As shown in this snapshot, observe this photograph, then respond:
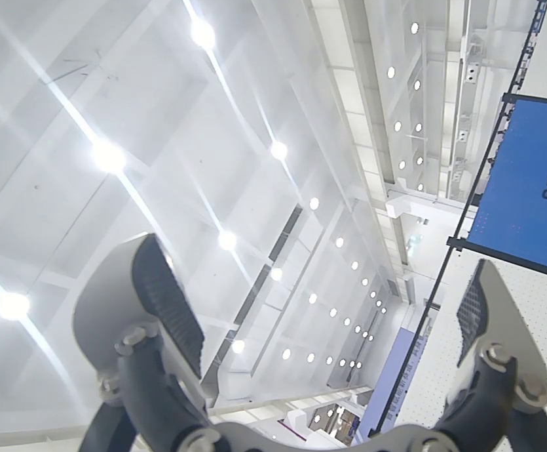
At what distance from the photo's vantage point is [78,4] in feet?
17.868

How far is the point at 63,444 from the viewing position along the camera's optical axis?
22.355 feet

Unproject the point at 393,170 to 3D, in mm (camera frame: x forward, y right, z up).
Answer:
(11760, 4617, 2152)

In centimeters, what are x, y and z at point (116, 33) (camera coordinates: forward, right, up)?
(596.7, -278.5, 341.0)

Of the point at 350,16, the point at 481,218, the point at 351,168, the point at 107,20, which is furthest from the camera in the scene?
the point at 351,168

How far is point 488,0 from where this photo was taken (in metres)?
7.913

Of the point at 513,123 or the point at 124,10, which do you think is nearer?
the point at 513,123

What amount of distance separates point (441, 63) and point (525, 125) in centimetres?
994.1

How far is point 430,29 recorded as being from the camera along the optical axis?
9671 mm

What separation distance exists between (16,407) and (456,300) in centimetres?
848.3

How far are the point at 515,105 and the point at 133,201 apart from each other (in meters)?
6.830

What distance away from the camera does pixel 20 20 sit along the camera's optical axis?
508.8 centimetres

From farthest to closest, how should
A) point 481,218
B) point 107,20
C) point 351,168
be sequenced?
point 351,168 → point 107,20 → point 481,218

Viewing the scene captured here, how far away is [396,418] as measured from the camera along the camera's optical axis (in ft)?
6.164

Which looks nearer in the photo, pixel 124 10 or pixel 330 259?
pixel 124 10

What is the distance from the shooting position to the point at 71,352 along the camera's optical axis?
6.964 m

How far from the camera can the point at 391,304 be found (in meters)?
13.628

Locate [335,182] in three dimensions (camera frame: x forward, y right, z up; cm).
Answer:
(1131.8, 226.7, 158.1)

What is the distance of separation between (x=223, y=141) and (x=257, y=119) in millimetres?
1137

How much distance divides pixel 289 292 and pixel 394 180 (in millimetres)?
6046

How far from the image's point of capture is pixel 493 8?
819.5cm

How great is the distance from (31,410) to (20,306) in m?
2.409
